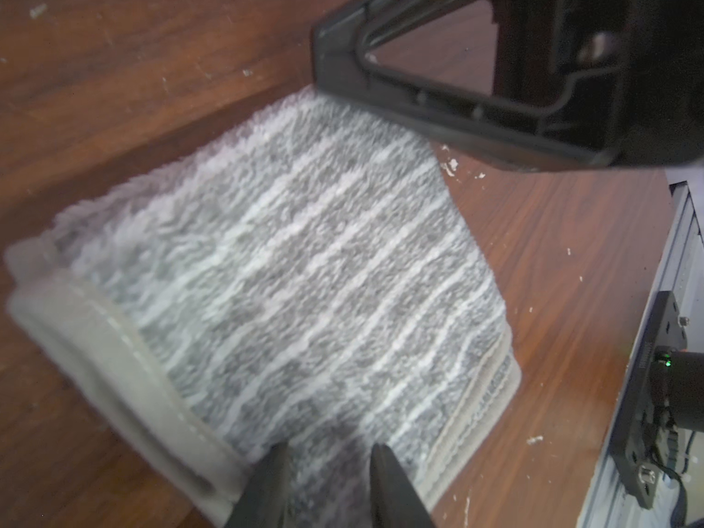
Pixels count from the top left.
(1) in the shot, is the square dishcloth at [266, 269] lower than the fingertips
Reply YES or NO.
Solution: NO
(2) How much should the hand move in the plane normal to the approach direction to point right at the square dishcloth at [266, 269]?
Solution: 0.7 inches left, 1.8 inches up
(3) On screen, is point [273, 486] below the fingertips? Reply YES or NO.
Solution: YES
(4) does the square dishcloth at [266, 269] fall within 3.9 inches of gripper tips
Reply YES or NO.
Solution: YES
